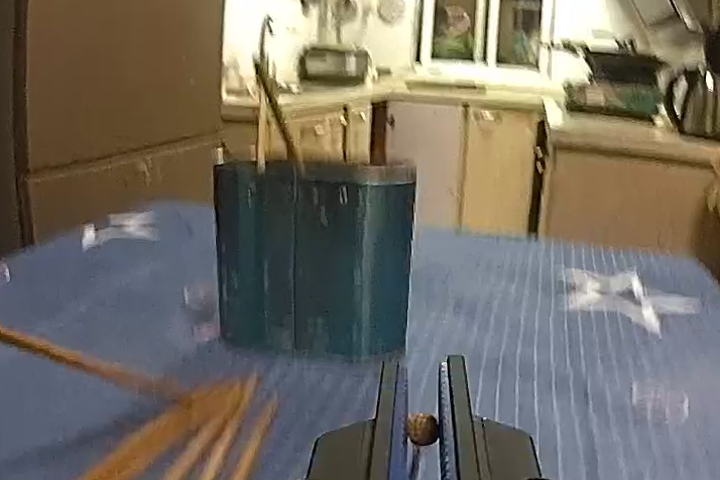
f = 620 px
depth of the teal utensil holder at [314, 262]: 43 cm
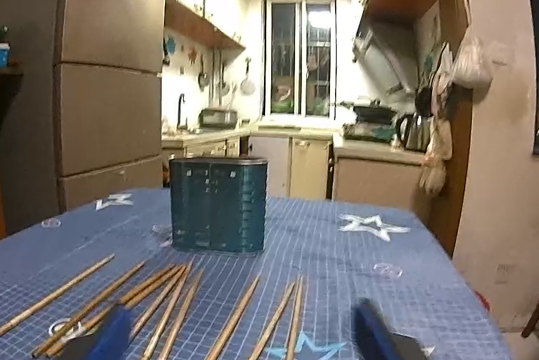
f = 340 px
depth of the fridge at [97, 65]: 98 cm
